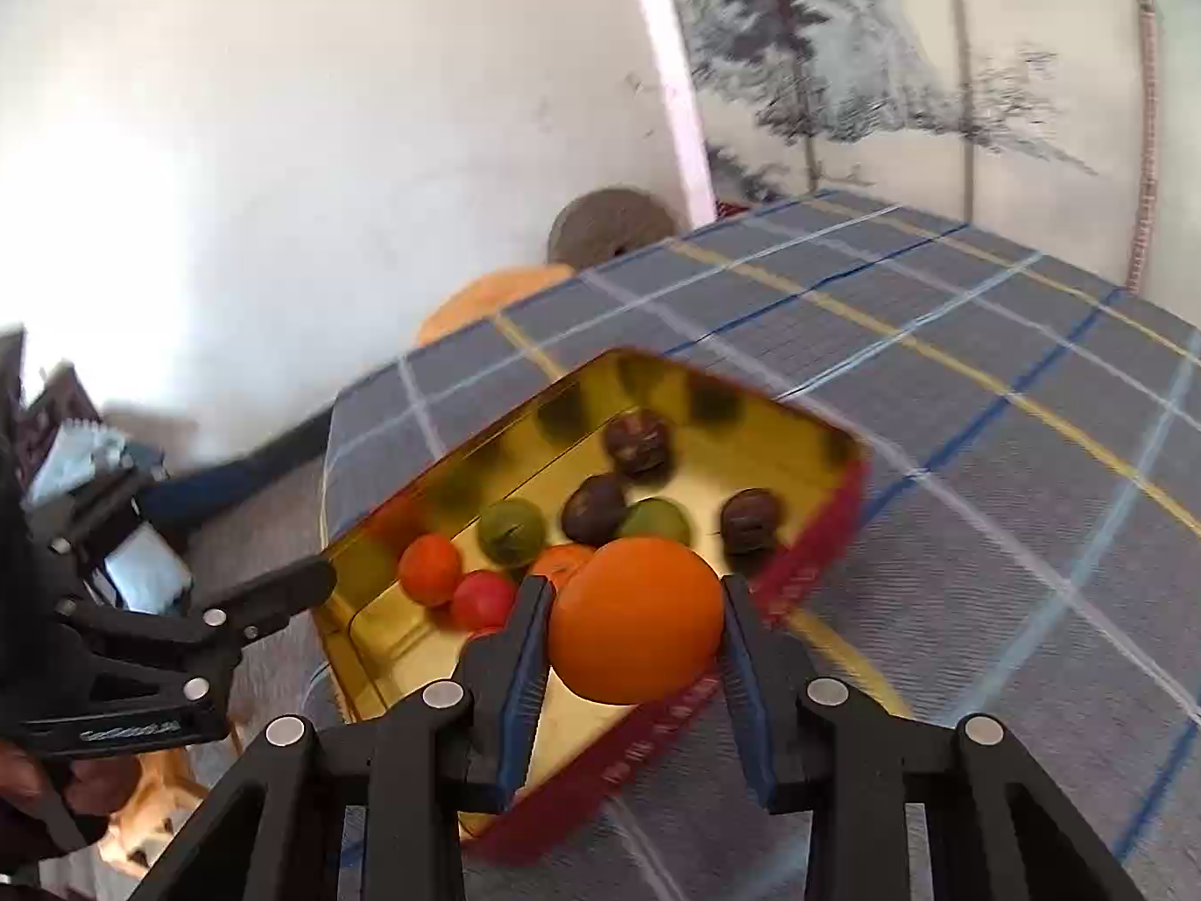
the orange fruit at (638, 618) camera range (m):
0.097
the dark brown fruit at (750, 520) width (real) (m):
0.029
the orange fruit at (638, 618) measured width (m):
0.034
